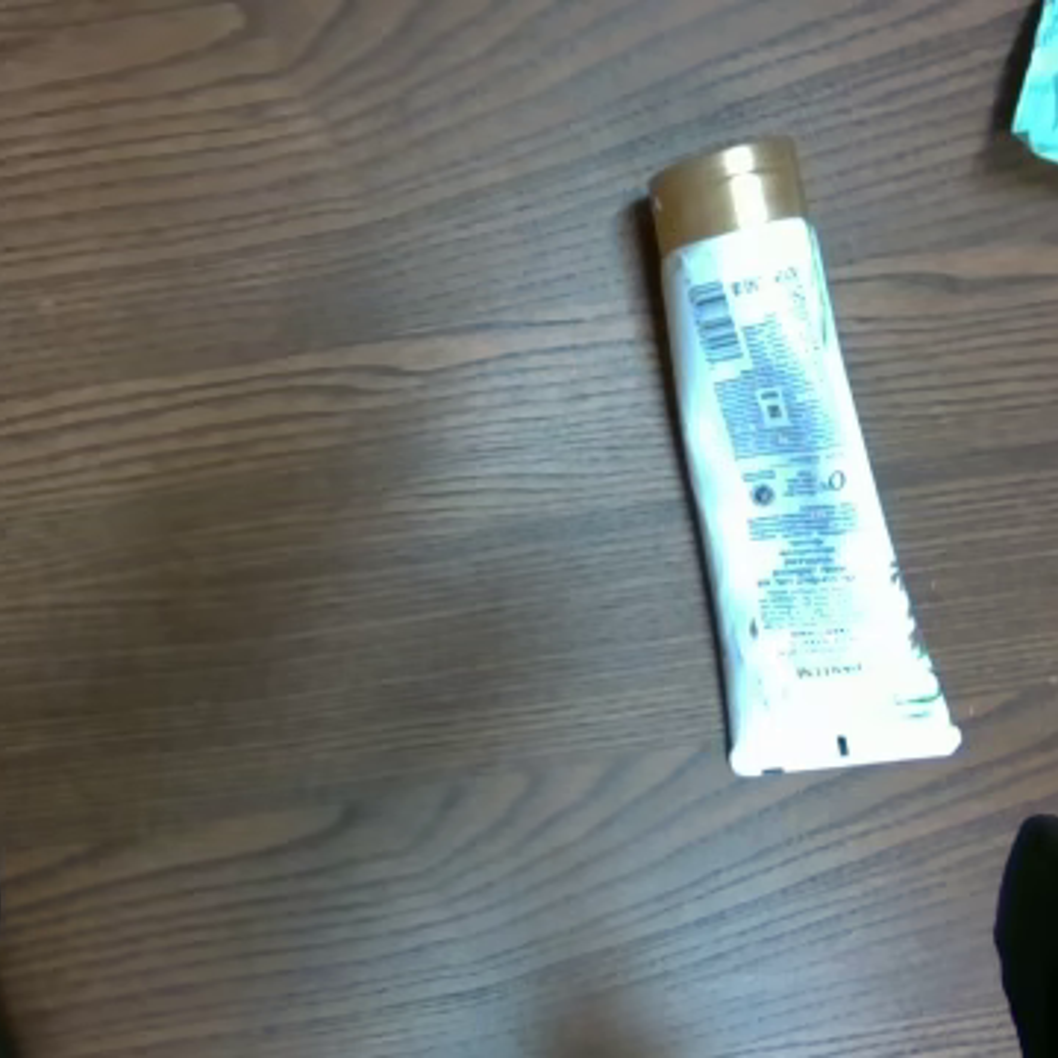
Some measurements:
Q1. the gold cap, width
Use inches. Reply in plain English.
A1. Something like 0.9 inches.

